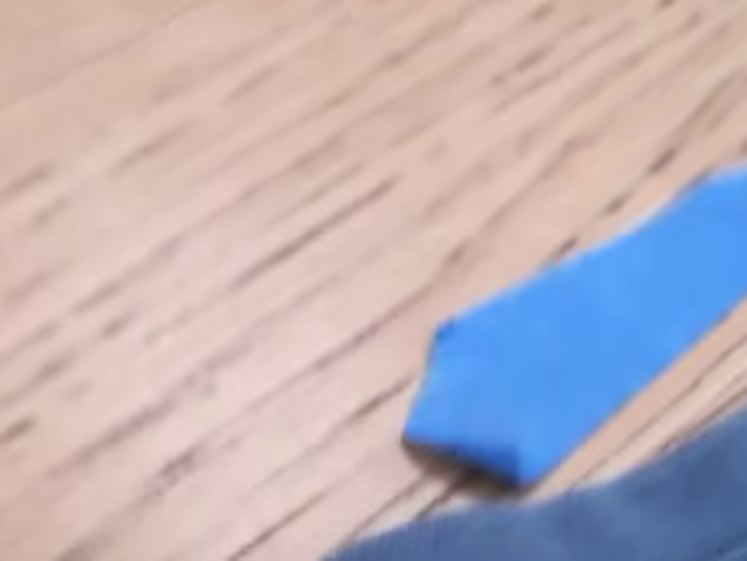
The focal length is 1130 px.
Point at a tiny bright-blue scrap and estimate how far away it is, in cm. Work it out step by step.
Pixel: (631, 311)
Edge pixels: (583, 252), (677, 359)
Apparent span = sqrt((677 - 583)^2 + (359 - 252)^2) = 142 px
Actual span: about 1.7 cm
Depth = focal length * actual span / apparent span = 1130 * 1.7 / 142 = 13.5 cm
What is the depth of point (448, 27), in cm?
15.0
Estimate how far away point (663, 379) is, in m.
0.130
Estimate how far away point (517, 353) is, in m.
0.129
